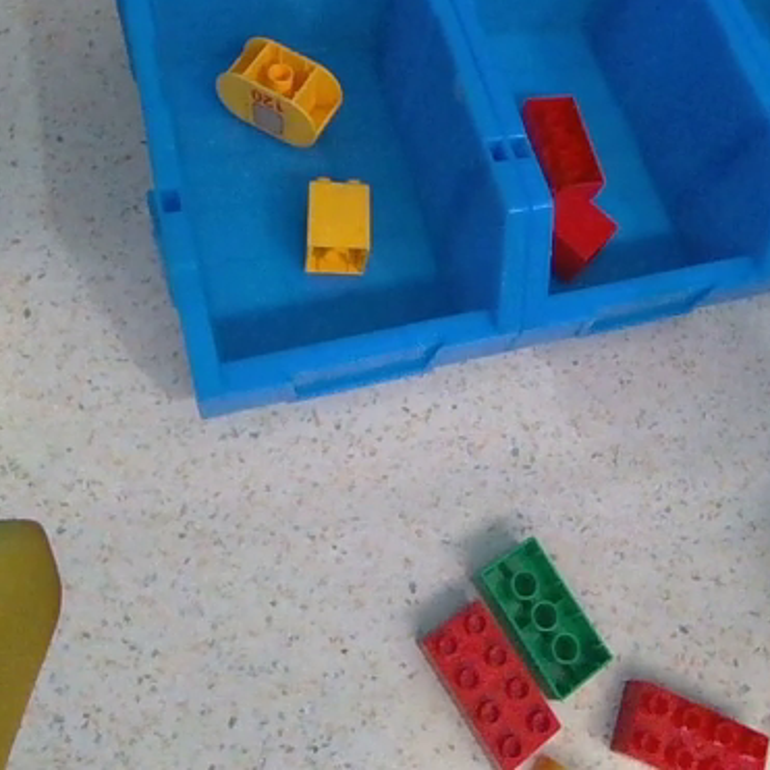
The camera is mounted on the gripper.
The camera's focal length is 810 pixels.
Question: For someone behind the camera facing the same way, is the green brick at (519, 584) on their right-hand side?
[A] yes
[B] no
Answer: A

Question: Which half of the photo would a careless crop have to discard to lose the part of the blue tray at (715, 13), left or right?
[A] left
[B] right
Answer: B

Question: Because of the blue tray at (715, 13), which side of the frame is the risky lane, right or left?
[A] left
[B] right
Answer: B

